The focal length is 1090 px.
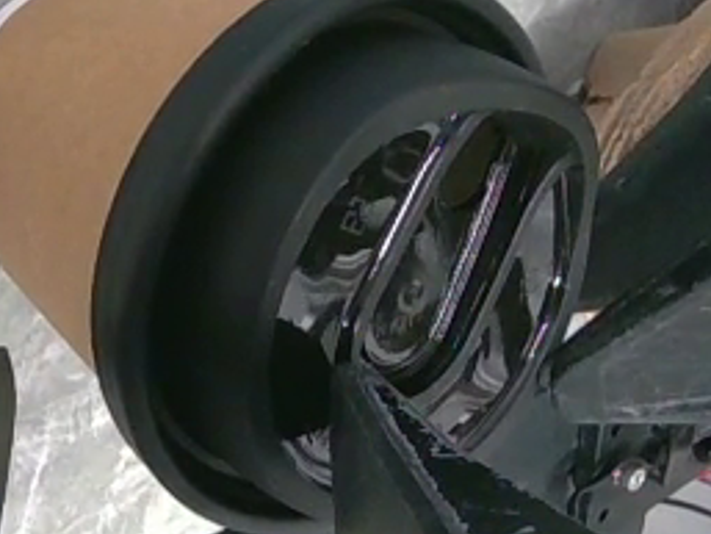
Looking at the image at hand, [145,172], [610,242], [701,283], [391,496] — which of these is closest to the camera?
[391,496]

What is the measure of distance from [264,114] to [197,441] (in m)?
0.045

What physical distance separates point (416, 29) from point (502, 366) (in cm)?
5.6

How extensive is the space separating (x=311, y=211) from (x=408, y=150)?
18 mm

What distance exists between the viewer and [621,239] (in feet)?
0.628

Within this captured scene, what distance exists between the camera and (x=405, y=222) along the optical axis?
0.145 meters

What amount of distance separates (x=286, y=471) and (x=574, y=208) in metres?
0.061

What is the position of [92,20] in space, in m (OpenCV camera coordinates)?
(-0.043, -0.040, 0.172)

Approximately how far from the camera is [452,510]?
94mm

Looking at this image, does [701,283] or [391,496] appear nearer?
[391,496]

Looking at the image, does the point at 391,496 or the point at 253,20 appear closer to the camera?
the point at 391,496

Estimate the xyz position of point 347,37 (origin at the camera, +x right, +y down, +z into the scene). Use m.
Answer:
(-0.001, -0.031, 0.145)

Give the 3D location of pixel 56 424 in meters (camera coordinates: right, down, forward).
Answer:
(-0.071, 0.037, 0.251)

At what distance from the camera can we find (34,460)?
24.9cm

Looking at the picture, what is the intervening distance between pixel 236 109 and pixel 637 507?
1.210 feet

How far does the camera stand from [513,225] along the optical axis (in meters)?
0.162

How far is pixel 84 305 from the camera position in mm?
144

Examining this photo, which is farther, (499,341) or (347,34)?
(499,341)

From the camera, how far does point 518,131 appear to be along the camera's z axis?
15.5cm

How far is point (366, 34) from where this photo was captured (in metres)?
0.146

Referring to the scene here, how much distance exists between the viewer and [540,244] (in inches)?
6.71

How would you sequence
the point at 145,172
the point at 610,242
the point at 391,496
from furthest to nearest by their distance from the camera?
the point at 610,242 → the point at 145,172 → the point at 391,496

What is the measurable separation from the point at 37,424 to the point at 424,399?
0.120 metres
